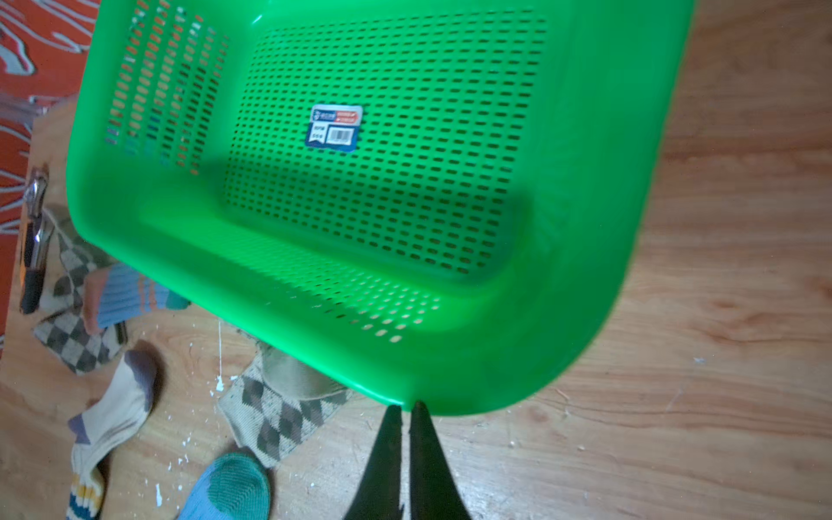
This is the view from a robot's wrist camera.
Tell me the distance from the camera to the green basket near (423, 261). Answer: 0.202 m.
The green basket, left or right of the fingertips, and how much? Answer: 0.009 m right.
